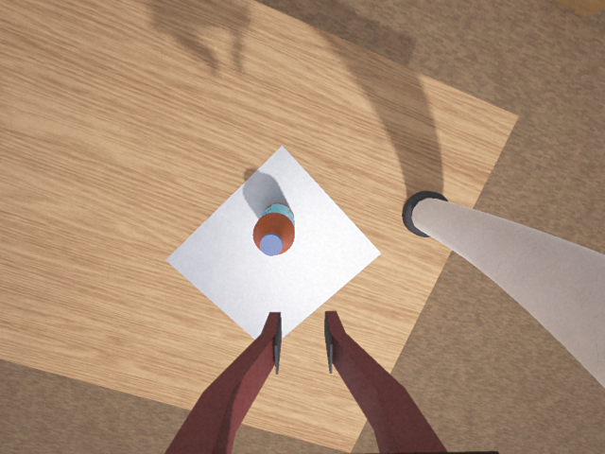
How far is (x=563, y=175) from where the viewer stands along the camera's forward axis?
136.0 cm

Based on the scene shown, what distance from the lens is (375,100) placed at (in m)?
0.512

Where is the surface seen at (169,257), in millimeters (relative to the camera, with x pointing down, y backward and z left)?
(62, -564, 266)

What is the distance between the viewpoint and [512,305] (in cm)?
150.7

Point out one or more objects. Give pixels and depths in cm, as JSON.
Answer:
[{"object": "bottle", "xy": [275, 228], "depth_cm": 40.0}]

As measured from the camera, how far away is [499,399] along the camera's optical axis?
1.640 metres

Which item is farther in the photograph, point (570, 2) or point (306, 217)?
point (570, 2)

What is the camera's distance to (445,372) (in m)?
1.587

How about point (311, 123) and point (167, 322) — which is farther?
point (167, 322)

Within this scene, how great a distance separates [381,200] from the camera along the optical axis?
553mm

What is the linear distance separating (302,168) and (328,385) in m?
0.489

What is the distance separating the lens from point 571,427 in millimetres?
1702

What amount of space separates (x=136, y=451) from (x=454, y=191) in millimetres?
2163

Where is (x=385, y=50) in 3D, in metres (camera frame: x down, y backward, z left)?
(-0.761, -1.215, -0.357)

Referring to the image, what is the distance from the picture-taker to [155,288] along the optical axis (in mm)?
578

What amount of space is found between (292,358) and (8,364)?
1815mm

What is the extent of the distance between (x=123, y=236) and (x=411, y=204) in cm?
56.3

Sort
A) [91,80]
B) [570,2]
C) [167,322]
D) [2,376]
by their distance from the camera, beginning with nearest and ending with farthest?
1. [91,80]
2. [167,322]
3. [570,2]
4. [2,376]
